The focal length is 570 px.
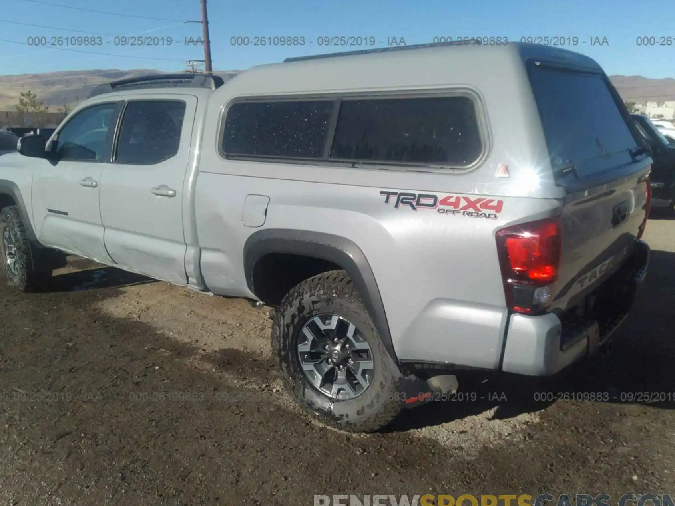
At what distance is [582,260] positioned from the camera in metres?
2.89

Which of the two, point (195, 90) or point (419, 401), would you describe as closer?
point (419, 401)

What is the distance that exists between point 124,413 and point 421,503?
1.95 meters

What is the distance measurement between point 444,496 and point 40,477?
210cm

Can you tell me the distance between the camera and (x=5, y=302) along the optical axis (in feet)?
18.8

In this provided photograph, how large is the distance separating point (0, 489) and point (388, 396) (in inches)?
81.1

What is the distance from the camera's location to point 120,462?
3109 millimetres

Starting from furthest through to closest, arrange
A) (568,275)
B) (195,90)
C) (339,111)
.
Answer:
(195,90)
(339,111)
(568,275)

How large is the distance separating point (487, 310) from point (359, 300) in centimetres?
76

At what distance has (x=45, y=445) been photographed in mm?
3269

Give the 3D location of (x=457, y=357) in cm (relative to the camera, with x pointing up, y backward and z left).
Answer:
(-51, -283, -59)

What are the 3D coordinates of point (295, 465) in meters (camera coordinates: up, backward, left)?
(-1.15, -3.09, 0.23)

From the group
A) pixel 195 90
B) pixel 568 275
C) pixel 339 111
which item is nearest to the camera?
pixel 568 275

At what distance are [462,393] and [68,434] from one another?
8.18 feet

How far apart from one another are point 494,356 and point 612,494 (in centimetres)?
95

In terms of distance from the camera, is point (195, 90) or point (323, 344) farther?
point (195, 90)

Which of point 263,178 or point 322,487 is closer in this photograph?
point 322,487

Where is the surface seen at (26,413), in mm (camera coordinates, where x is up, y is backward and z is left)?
(-1026, -3632, 1993)

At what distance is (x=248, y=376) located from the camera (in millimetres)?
4130

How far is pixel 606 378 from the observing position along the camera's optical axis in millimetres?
4058

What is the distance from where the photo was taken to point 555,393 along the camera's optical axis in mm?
3868

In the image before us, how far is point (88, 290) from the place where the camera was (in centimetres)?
610

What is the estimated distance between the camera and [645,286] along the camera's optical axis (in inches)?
233
